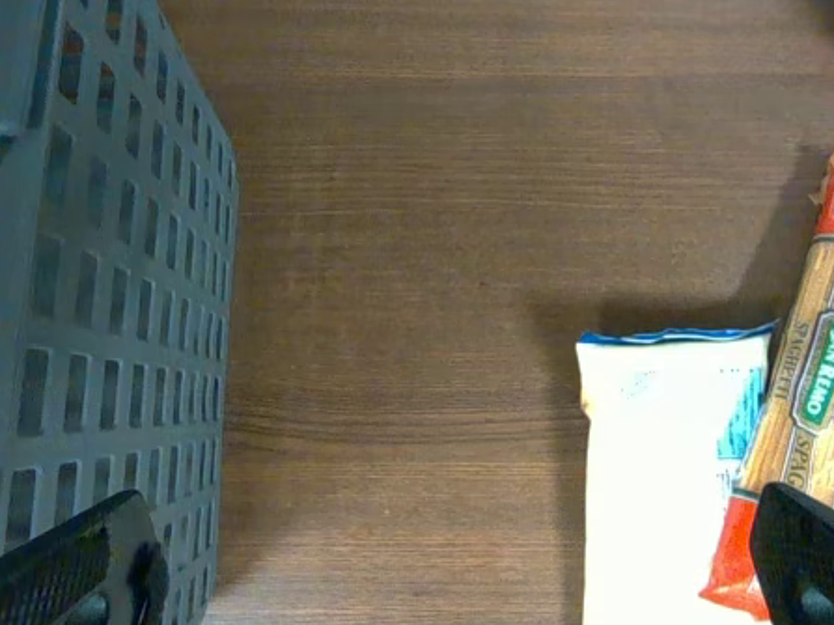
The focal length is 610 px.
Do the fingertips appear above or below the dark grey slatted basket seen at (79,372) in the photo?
below

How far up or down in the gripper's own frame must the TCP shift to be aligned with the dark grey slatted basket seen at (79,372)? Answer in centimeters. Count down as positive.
3.6

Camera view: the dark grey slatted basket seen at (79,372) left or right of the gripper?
left

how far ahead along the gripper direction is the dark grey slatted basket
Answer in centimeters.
10.0

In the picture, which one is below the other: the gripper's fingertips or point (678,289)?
the gripper's fingertips

